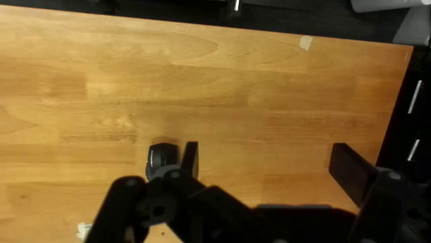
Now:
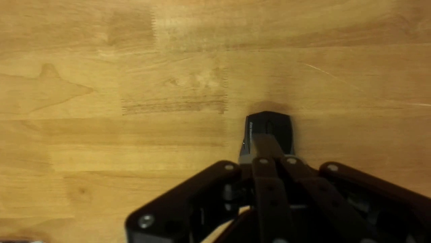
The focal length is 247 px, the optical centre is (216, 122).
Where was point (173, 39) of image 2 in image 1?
[100, 95]
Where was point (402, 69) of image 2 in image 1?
[241, 121]
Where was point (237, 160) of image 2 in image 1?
[144, 173]
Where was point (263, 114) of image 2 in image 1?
[160, 145]
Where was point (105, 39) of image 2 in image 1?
[48, 92]
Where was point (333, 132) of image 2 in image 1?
[205, 155]
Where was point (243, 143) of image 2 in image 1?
[147, 162]
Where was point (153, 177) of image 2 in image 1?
[82, 185]
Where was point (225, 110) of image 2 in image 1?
[136, 141]
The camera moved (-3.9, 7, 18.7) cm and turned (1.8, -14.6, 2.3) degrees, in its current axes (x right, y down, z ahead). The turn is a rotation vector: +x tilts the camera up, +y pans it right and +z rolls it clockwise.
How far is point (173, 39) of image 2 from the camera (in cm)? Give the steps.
Match in image 1: (100, 95)
Lens distortion: small
Corrected for the turn = (100, 95) rotated by (-1.8, 14.6, -2.3) degrees = (169, 108)
Shift in y = 108 − 39 = 69 px
Pixels from centre = 108 − 122 = -14 px
Depth = (focal length × move down − pixels from centre × move ahead) / shift = (247 × 7 − (-14) × 18.7) / 69 = (1729 − (-261.8)) / 69 = 1990.8 / 69 = 28.9 cm
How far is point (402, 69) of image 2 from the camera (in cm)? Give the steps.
Match in image 1: (241, 121)
Lens distortion: small
Corrected for the turn = (241, 121) rotated by (-1.8, 14.6, -2.3) degrees = (308, 127)
Shift in x = 308 − 402 = -94 px
Pixels from centre = 308 − 216 = 92 px
Depth = (focal length × move right − pixels from centre × move ahead) / shift = (247 × (-3.9) − 92 × 18.7) / (-94) = (-963.3 − 1720.4) / (-94) = -2683.7 / (-94) = 28.5 cm
